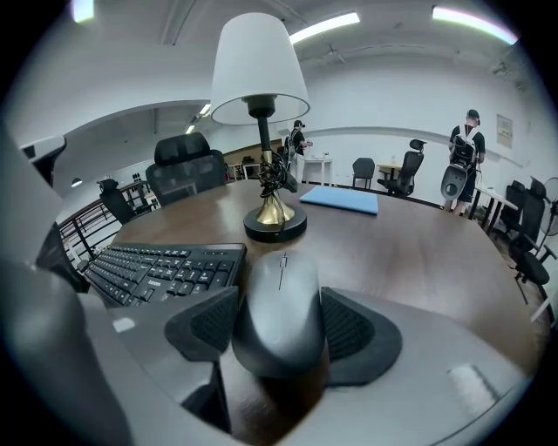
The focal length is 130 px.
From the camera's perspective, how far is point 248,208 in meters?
0.388

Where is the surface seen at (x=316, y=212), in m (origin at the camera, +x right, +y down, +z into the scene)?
(0.092, -0.028, 0.323)

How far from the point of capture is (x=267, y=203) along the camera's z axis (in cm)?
24.6

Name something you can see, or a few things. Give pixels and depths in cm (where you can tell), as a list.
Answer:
- mouse [280,305]
- keyboard [166,270]: 14.4 cm

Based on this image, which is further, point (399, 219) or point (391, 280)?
point (399, 219)

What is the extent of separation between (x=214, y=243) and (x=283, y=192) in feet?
1.108

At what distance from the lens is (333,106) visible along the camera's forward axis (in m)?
2.410

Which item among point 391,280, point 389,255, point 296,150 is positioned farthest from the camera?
point 296,150

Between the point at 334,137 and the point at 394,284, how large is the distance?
381.7 cm

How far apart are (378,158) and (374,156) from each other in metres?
0.110

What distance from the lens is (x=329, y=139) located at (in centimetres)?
301.4

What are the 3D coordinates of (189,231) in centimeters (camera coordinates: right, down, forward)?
(-23.0, 2.1, 29.9)

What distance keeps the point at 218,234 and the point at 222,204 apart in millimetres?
217

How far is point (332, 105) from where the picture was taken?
7.914 ft

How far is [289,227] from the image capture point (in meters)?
0.230

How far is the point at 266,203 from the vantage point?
0.811ft

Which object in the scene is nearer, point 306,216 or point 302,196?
point 306,216

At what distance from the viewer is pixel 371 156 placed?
2.538m
